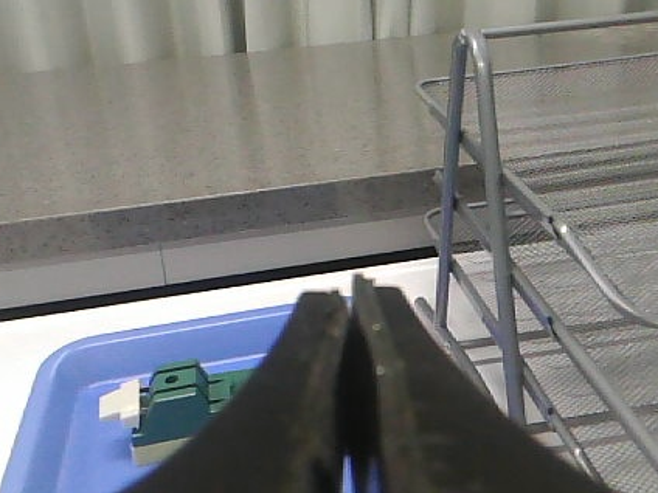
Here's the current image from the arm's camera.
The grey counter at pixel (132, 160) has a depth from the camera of 0.799 m.
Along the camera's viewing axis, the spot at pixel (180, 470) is 0.074 m out.
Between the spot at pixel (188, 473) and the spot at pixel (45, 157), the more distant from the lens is the spot at pixel (45, 157).
